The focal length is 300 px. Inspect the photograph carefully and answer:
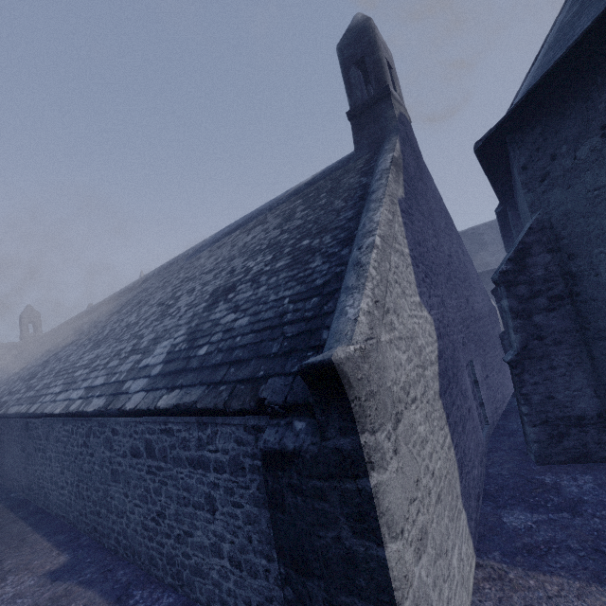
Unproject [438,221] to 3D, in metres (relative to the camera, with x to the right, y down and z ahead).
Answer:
(4.09, -2.47, 9.12)

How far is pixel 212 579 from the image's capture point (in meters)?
4.19

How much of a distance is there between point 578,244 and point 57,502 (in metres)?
14.0

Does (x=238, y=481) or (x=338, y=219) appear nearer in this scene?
(x=238, y=481)

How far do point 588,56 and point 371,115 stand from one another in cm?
461

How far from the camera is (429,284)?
5961mm

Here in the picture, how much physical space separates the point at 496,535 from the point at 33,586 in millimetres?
8117

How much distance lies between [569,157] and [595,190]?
855mm

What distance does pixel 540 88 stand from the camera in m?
5.75

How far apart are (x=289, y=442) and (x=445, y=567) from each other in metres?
2.20

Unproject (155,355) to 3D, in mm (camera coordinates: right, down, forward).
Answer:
(-3140, 1121, 6461)

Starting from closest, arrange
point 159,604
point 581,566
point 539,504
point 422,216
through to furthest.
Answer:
1. point 581,566
2. point 159,604
3. point 539,504
4. point 422,216

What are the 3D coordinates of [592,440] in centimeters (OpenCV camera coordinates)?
(575, 274, 602)

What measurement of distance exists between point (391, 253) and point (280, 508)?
129 inches

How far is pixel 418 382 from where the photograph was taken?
3.89 metres

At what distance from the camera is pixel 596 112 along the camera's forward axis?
5.25 m

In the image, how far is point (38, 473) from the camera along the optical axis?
9367mm

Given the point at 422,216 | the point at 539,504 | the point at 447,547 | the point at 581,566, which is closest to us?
the point at 447,547

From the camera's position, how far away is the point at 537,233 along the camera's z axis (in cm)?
651

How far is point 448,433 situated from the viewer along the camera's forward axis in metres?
4.55

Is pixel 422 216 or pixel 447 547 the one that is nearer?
pixel 447 547

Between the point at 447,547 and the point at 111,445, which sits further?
the point at 111,445

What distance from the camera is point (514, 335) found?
6.55m
